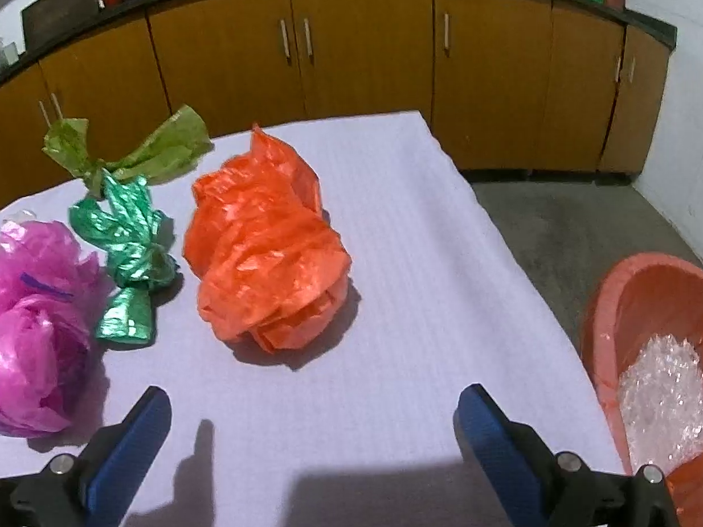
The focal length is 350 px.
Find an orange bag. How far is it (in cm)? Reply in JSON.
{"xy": [267, 258], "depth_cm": 12.1}
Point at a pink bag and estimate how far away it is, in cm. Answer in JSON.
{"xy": [28, 337], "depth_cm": 10.3}
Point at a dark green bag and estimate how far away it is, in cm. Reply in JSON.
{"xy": [127, 258], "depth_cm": 16.3}
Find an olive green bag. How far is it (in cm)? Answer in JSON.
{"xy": [164, 153], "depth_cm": 27.5}
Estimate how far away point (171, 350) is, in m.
0.160
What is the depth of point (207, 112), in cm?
85.8
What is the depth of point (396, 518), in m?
0.101
